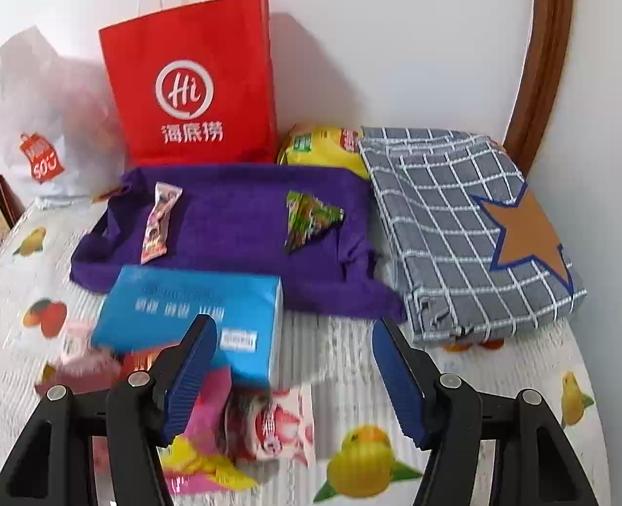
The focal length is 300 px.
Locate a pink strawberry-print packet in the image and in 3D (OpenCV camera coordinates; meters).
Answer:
(279,424), at (-0.022, 0.128, 0.196)

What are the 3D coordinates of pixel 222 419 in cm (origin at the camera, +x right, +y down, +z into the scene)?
(-5.7, 11.2, 17.2)

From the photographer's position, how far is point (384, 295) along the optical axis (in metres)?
0.272

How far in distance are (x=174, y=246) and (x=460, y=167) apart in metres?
0.415

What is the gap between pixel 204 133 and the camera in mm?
369

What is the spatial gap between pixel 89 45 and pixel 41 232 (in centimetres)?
33.7

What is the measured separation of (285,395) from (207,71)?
362 millimetres

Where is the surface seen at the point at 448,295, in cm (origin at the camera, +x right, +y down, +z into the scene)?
(12.9, 4.0, 25.8)

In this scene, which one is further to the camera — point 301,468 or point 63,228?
point 63,228

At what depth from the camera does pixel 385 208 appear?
31.9 centimetres

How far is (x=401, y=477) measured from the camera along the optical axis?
6.99 inches

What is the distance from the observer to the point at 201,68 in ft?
0.980

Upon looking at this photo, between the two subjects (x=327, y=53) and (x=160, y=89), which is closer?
(x=160, y=89)

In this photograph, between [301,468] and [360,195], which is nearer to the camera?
[301,468]

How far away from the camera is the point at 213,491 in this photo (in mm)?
163

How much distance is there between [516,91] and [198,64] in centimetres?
55.1

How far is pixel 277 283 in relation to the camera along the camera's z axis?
0.786 feet

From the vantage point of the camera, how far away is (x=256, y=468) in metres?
0.183
